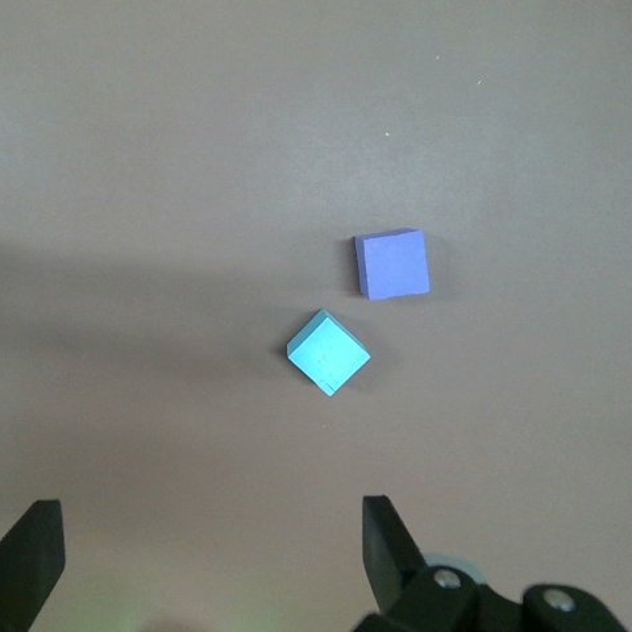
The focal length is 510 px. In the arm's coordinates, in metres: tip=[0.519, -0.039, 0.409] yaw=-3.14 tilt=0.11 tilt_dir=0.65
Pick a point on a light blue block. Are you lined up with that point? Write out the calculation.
Light blue block: pixel (325, 349)
Going straight down, the gripper lands at: (267, 304)
Offset right in the picture ≈ 0.062 m
Offset up in the picture ≈ -0.038 m
Picture right, in the arm's axes = (cos(yaw), sin(yaw)) = (cos(-3.14), sin(-3.14)) = (-1.000, -0.002)
Picture up, in the arm's axes = (-sin(yaw), cos(yaw)) = (0.002, -1.000)
Move = offset right × picture right + offset up × picture up = 0.062 × (-1.000, -0.002) + (-0.038) × (0.002, -1.000) = (-0.062, 0.038) m
Target = tip + move = (0.519, -0.039) + (-0.062, 0.038) = (0.457, -0.001) m
Length of the move = √((-0.062)² + 0.038²) = 0.073 m
Lined up (within 0.02 m)? 0.073 ≥ 0.02, so no
